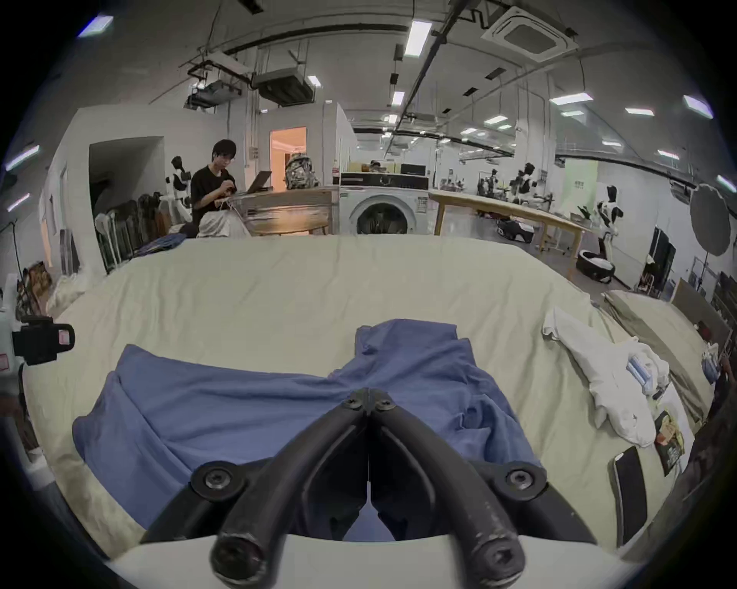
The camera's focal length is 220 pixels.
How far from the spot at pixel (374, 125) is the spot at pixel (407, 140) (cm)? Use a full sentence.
Between the spot at pixel (407, 140) and the spot at pixel (374, 125), the distance is 132.7 cm.
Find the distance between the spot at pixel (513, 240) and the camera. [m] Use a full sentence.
In camera coordinates, the spot at pixel (513, 240) has a depth of 3.487 m.
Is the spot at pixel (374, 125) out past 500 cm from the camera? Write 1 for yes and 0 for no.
1
